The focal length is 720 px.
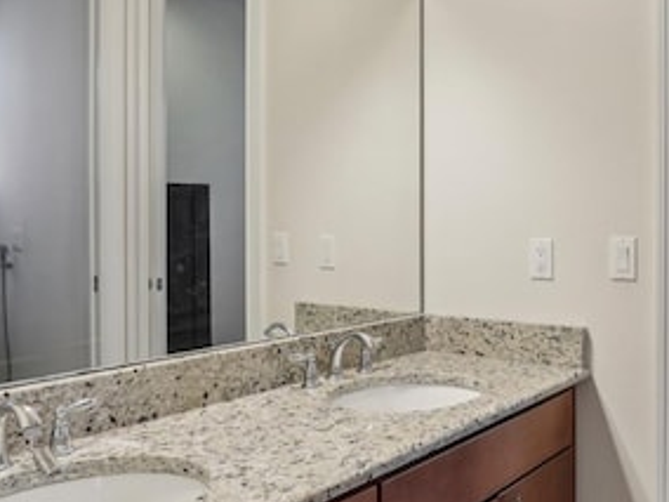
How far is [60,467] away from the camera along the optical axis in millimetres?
1203

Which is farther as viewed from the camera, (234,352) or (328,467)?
(234,352)

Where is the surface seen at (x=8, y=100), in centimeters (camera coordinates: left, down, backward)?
(57, -27, -136)

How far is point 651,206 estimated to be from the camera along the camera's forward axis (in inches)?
67.9

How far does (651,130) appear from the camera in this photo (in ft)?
5.64

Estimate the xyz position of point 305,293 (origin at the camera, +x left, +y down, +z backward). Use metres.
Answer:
(0.07, 0.11, -1.95)

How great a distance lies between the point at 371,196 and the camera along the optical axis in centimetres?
210

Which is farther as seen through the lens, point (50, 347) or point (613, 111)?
point (613, 111)

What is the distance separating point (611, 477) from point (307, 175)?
115cm

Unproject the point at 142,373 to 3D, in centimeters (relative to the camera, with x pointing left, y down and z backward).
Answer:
(37, 24, -148)

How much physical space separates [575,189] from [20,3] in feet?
4.39

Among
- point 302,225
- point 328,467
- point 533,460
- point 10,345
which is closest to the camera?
point 328,467

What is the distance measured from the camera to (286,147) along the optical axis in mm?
1939

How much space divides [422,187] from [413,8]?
0.55 metres

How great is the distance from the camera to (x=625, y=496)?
5.93 feet

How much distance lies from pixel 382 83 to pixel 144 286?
0.97 m

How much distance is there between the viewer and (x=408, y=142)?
7.10 ft

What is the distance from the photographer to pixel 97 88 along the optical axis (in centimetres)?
150

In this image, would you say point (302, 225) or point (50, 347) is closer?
point (50, 347)

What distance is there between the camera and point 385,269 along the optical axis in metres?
2.10

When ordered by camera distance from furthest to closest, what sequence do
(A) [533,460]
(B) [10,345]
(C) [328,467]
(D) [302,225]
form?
(D) [302,225] → (A) [533,460] → (B) [10,345] → (C) [328,467]

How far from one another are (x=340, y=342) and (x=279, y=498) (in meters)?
0.89

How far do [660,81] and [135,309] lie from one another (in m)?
1.34
